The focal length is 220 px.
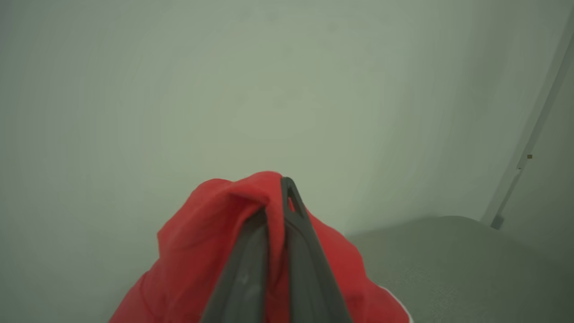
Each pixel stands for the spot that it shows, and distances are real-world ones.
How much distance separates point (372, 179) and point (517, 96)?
1.396 feet

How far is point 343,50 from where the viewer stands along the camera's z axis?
367 millimetres

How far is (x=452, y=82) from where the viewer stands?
1.472 ft

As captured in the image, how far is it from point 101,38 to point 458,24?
564mm

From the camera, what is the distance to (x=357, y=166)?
479mm

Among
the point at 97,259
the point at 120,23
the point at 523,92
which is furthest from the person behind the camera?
the point at 523,92

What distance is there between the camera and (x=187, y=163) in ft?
1.21

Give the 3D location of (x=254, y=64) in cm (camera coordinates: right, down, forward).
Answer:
(-5.9, -17.3, 33.4)

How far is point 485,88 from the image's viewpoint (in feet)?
1.59

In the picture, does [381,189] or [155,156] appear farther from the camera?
[381,189]

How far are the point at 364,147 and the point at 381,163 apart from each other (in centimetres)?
6.0

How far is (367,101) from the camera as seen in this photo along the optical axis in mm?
421

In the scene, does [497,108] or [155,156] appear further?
[497,108]

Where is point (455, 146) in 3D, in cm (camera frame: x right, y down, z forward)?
(39.9, -7.9, 54.3)

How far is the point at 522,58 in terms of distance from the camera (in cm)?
47.8

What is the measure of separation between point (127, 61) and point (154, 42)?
0.04 metres

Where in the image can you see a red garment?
(201, 251)

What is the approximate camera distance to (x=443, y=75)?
0.43m
